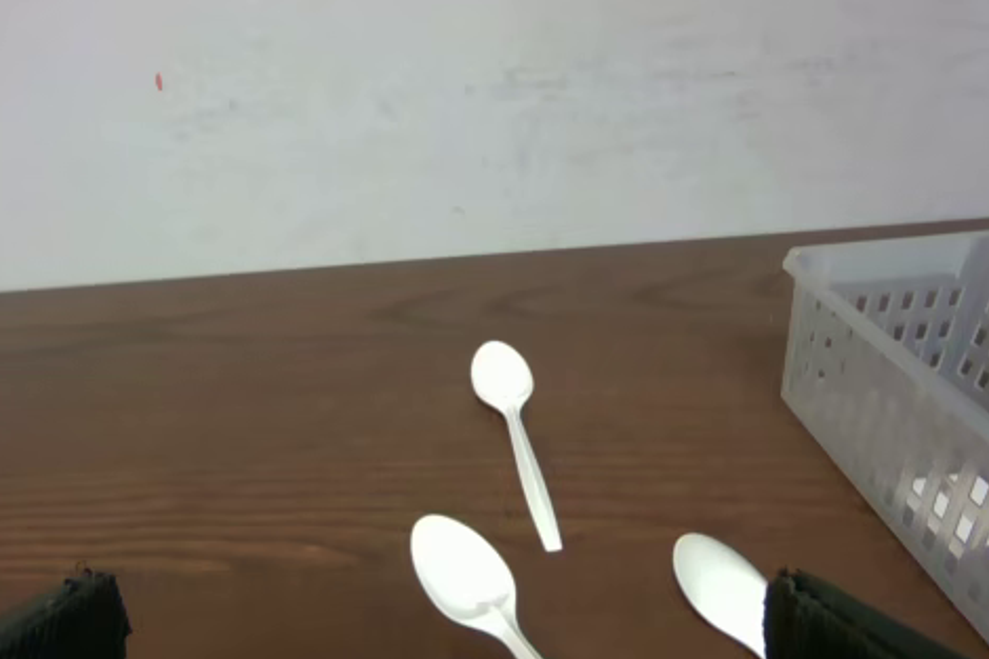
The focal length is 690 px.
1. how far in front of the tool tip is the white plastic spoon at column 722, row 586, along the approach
The white plastic spoon at column 722, row 586 is 14.7 centimeters ahead.
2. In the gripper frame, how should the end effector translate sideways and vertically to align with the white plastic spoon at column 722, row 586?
The in-plane displacement from the gripper axis to the white plastic spoon at column 722, row 586 amounts to 12.2 centimeters right and 13.7 centimeters down.
